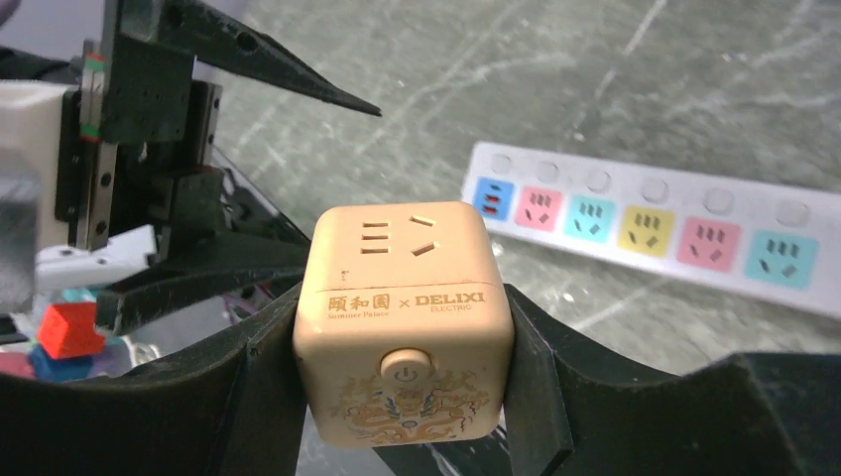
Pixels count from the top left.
Prompt: As a shutter curtain closes across the frame starting from the right, which is hidden last, the tan cube plug or the power strip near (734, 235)?
Response: the tan cube plug

Prompt: If the power strip got shoved toward the tan cube plug, would it move to the right from the camera's view?
Response: no

Prompt: Applying a synthetic depth-of-field filter focused right near the lens, which would lose less detail, the tan cube plug or the power strip?
Response: the tan cube plug

